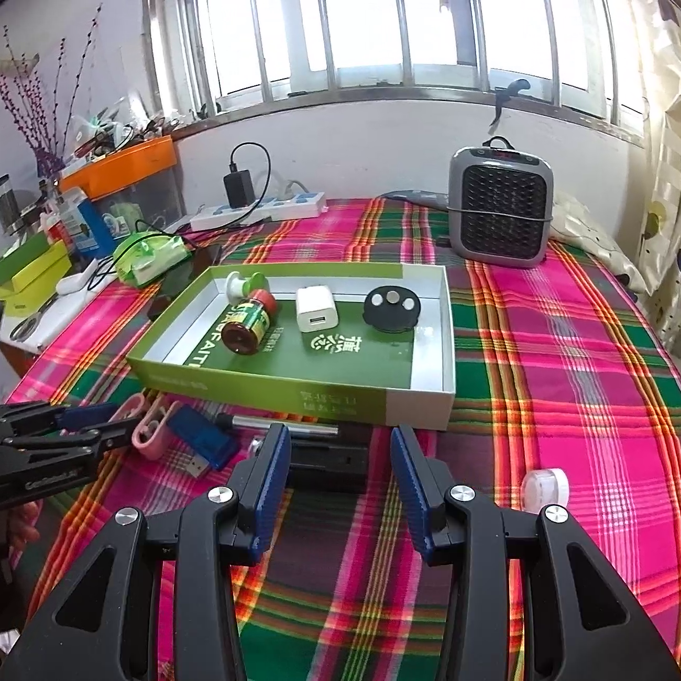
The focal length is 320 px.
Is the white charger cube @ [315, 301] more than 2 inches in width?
no
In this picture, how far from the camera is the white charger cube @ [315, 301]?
around 10.5 inches
